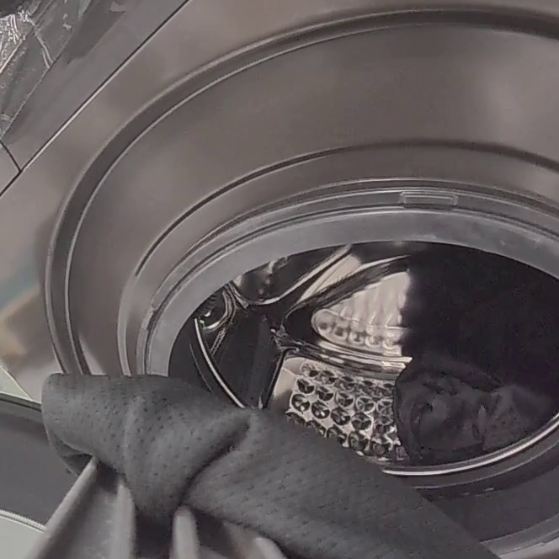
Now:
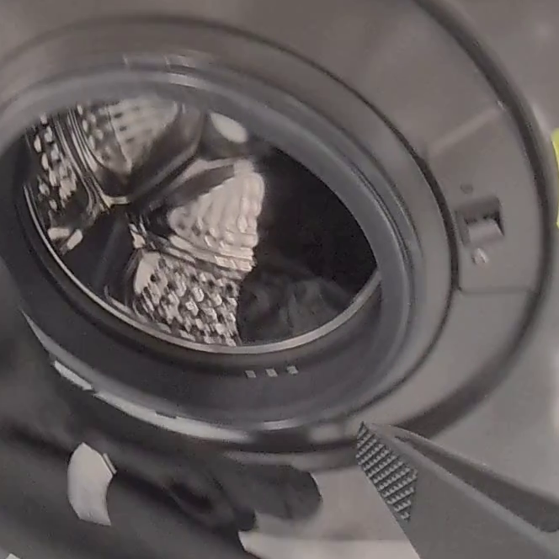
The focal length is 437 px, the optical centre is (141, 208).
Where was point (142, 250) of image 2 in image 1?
[284, 354]
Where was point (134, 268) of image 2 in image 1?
[276, 374]
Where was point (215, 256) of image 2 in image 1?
[371, 357]
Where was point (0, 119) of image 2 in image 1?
[213, 257]
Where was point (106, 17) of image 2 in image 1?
[369, 140]
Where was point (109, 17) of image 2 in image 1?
[374, 140]
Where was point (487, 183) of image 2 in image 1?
out of view
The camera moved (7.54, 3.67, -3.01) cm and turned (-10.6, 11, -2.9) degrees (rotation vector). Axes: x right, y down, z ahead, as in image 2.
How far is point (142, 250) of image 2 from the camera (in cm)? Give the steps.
Same point in image 1: (284, 354)
Lens distortion: too large to triangulate
Estimated depth ~ 66.7 cm
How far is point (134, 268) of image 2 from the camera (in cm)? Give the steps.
Same point in image 1: (276, 374)
Lens distortion: too large to triangulate
Estimated depth ~ 65.1 cm
